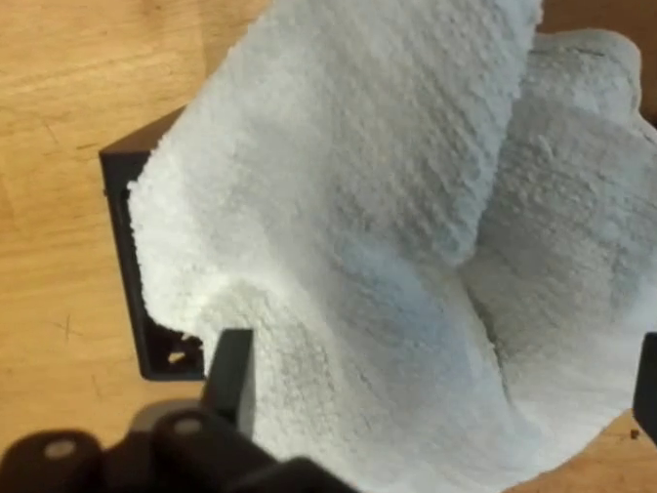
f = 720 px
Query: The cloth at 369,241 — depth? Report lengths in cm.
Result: 17.9 cm
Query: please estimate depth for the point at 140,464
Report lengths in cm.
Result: 11.2 cm
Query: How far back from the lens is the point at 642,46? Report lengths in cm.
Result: 31.0 cm
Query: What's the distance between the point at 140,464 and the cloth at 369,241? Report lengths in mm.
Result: 86 mm
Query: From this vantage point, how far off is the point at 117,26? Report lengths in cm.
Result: 33.0 cm
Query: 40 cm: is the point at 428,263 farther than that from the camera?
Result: no
